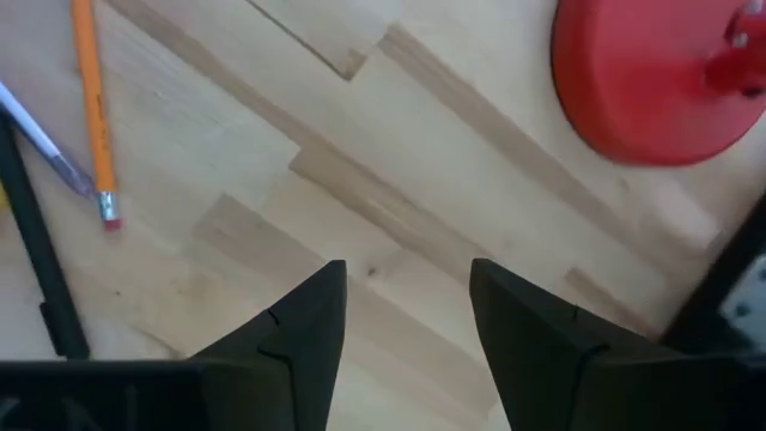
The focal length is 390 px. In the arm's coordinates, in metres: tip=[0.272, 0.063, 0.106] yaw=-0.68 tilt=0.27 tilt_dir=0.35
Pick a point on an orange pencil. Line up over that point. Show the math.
Orange pencil: at (84, 19)
Where the gripper would land: (370, 221)
Error right in the picture ≈ -0.141 m
Error up in the picture ≈ 0.103 m
Picture right, in the arm's axes = (cos(yaw), sin(yaw)) = (cos(-0.68), sin(-0.68)) = (0.778, -0.629)
Picture up, in the arm's axes = (-sin(yaw), cos(yaw)) = (0.629, 0.778)
Move = error right × picture right + error up × picture up = -0.141 × (0.778, -0.629) + 0.103 × (0.629, 0.778) = (-0.045, 0.169) m
Target = tip + move = (0.272, 0.063) + (-0.045, 0.169) = (0.227, 0.232) m
Distance to move = √((-0.045)² + 0.169²) = 0.175 m
Lined up to begin with (within 0.02 m)? 0.175 ≥ 0.02, so no
